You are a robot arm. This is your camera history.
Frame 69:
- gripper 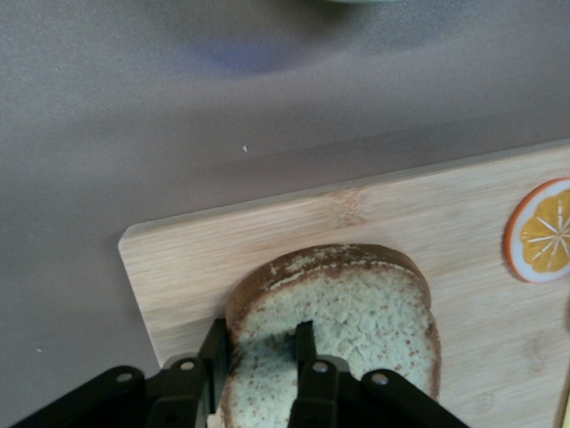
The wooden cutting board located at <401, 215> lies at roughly sixteen centimetres from the camera.
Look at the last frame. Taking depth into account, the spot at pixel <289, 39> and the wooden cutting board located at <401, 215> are nine centimetres apart.
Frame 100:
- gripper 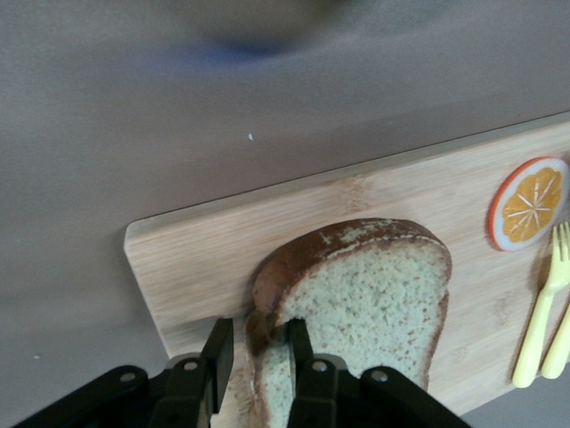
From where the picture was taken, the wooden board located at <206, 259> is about fourteen centimetres away.
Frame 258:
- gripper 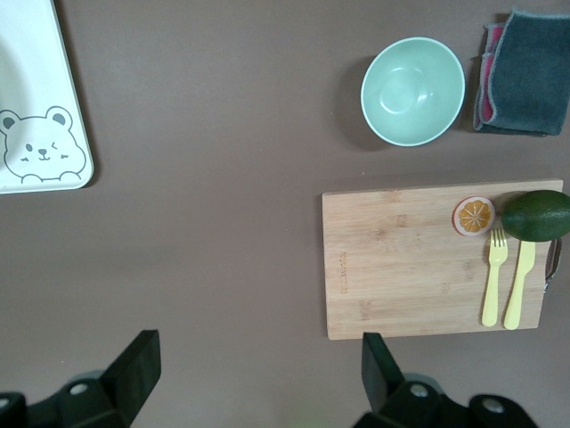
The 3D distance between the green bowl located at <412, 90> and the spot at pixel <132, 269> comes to forty-eight centimetres.
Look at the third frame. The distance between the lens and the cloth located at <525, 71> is forty-two centimetres.
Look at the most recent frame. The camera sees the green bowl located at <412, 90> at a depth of forty-four centimetres.
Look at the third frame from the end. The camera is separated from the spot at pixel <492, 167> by sixteen centimetres.
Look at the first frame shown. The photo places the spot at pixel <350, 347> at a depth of sixteen centimetres.
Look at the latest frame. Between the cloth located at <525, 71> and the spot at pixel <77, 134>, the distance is fifty-nine centimetres.
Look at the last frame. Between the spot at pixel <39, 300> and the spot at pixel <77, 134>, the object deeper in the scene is the spot at pixel <39, 300>.
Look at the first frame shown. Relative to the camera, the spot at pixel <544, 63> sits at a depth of seventeen centimetres.
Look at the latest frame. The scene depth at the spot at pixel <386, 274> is fifty-one centimetres.
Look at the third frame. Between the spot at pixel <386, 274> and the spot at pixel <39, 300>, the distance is fifty-five centimetres.
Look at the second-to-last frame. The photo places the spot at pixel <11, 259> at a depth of thirteen centimetres.
